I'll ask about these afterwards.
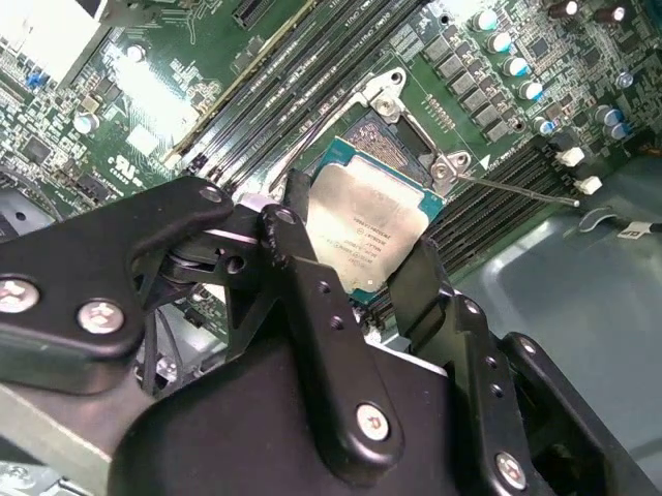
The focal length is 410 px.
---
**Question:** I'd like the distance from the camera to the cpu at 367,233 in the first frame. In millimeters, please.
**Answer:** 143 mm

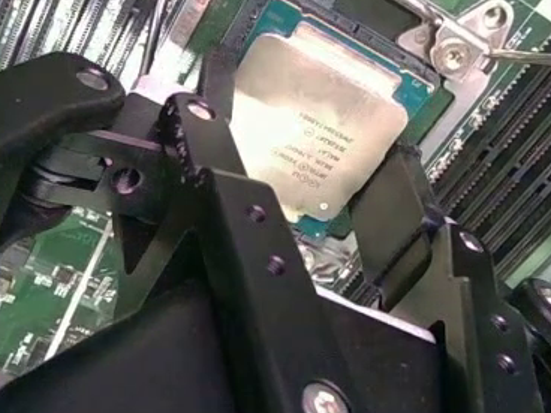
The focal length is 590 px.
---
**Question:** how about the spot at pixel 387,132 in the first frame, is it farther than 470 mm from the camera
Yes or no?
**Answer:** no

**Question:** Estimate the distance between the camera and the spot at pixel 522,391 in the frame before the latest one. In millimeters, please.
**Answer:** 105 mm

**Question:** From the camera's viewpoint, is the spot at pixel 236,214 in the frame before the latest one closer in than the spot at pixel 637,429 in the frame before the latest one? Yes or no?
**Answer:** yes

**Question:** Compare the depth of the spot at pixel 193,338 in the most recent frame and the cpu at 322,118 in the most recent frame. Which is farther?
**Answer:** the cpu at 322,118 in the most recent frame

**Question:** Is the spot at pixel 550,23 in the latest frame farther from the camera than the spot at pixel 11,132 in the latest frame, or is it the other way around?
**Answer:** the spot at pixel 550,23 in the latest frame

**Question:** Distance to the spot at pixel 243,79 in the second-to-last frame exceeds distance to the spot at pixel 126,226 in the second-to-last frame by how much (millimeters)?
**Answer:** 119 mm

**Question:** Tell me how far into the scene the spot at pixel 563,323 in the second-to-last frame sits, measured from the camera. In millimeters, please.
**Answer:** 189 mm

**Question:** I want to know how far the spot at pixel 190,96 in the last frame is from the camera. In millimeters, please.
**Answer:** 114 mm

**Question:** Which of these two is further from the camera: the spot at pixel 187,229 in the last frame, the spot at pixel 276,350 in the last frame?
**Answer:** the spot at pixel 187,229 in the last frame

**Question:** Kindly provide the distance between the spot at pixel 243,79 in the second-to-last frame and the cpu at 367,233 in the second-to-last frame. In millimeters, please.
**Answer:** 110 mm

